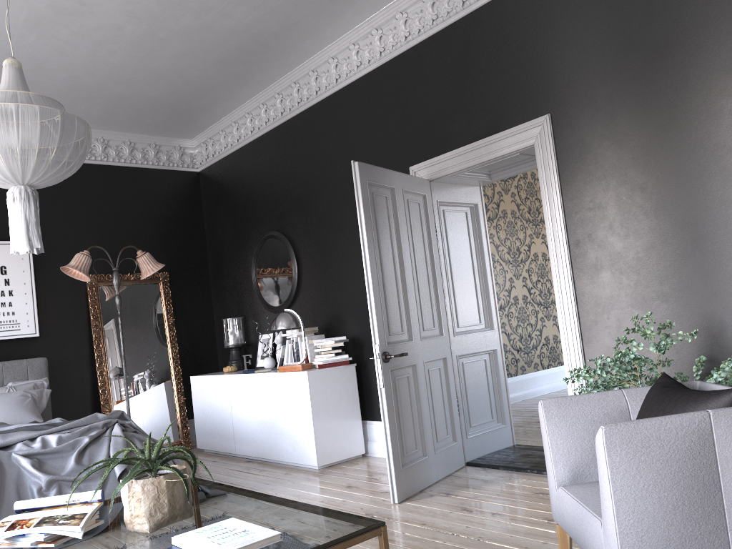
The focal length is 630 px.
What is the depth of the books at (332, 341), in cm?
605.1
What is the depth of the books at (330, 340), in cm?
603.2
